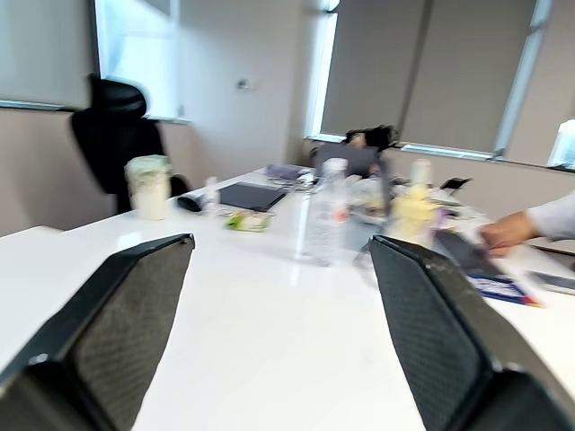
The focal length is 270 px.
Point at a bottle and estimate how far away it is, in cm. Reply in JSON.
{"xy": [328, 206], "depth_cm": 52.3}
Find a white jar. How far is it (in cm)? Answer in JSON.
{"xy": [148, 172], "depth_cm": 64.3}
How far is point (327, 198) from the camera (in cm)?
52.3
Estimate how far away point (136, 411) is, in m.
0.064
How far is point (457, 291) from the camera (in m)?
0.060
